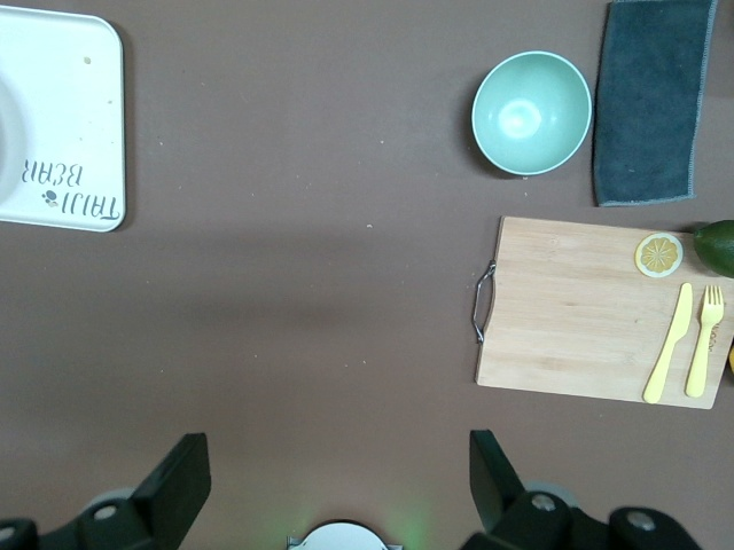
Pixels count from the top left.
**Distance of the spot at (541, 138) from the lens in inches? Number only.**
21.1

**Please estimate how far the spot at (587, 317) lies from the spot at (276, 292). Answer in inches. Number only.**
16.7

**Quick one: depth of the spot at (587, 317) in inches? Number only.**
23.3

